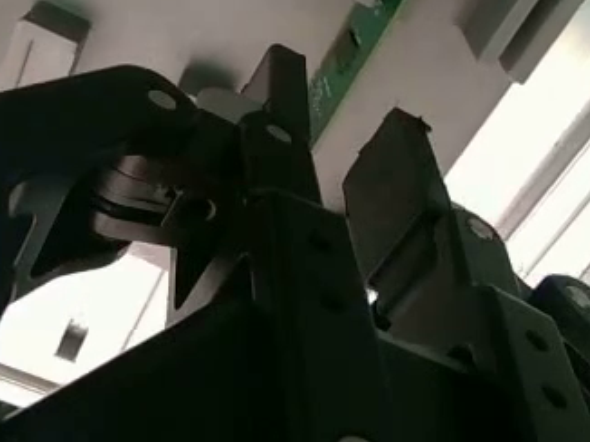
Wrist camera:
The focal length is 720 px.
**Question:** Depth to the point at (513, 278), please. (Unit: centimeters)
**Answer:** About 11.9 cm.

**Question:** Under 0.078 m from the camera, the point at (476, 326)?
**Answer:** no

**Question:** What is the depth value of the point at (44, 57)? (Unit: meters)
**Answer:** The camera is 0.200 m from the point at (44, 57).

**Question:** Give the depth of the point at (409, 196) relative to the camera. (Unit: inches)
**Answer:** The depth is 5.3 in.

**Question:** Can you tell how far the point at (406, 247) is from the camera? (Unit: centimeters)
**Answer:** Around 12.9 cm.

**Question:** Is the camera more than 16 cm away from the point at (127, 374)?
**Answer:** no

